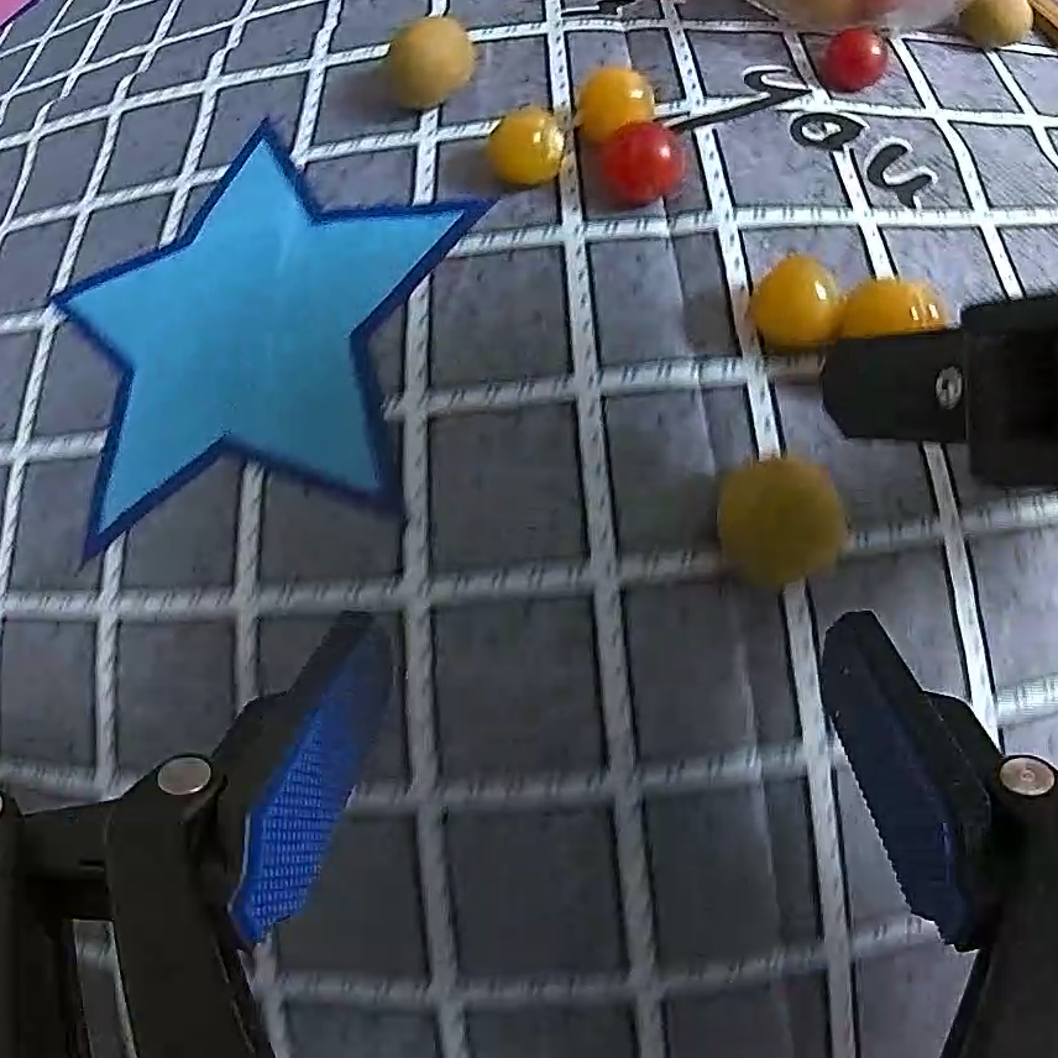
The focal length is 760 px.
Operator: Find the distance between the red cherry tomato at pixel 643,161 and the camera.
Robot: 18.2 cm.
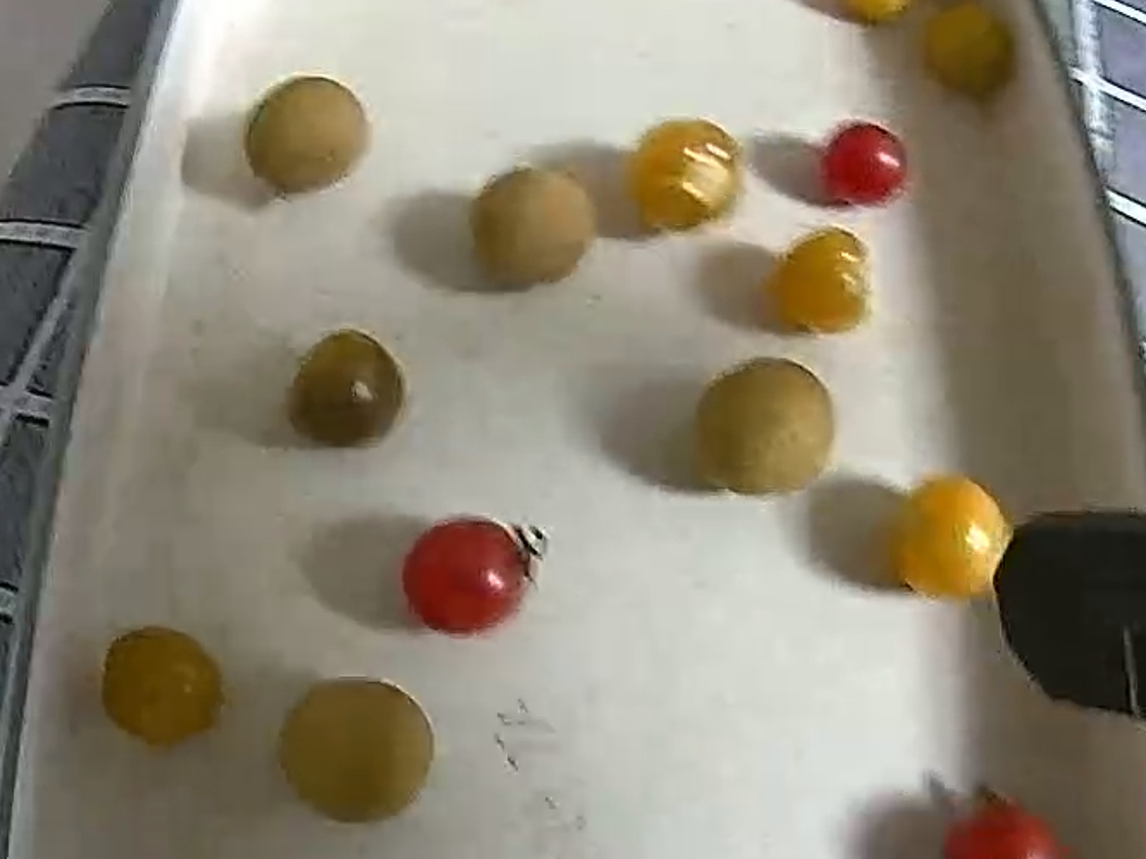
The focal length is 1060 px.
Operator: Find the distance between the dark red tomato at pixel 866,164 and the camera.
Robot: 20.9 cm.
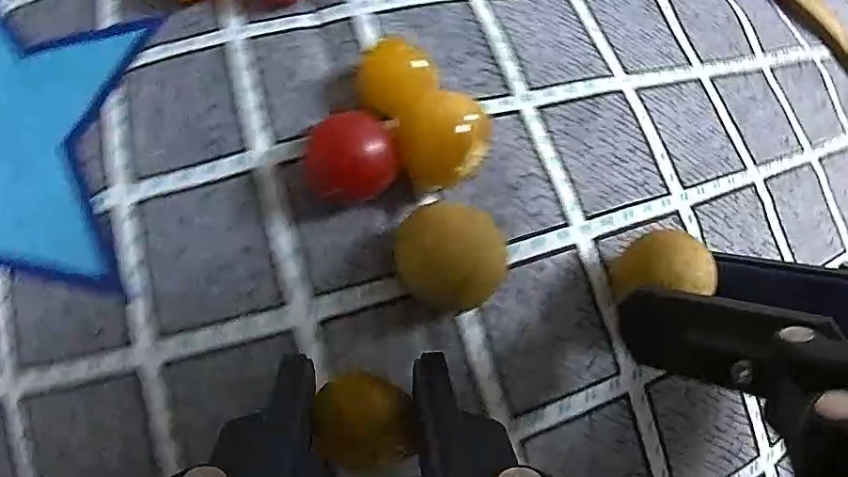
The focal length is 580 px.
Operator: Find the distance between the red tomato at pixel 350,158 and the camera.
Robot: 13.5 cm.
